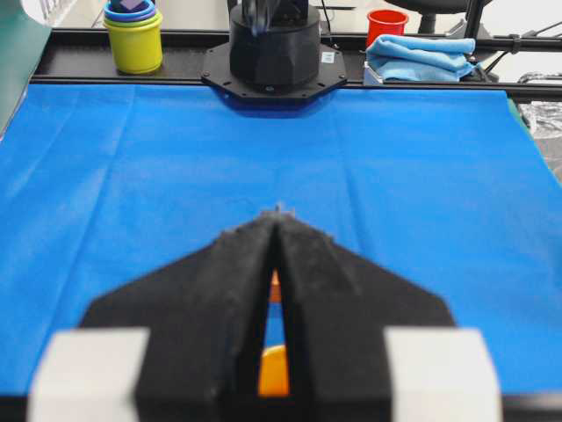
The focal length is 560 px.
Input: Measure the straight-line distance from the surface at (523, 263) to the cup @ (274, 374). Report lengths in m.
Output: ~0.308 metres
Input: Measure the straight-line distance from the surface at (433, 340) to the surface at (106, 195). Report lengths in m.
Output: ~0.598 metres
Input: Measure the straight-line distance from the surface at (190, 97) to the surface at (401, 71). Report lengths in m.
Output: ~0.339 metres
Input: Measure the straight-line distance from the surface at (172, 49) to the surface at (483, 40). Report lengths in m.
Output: ~0.579 metres
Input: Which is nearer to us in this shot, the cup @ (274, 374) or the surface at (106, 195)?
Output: the cup @ (274, 374)
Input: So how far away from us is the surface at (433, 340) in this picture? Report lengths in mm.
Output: ~67 millimetres
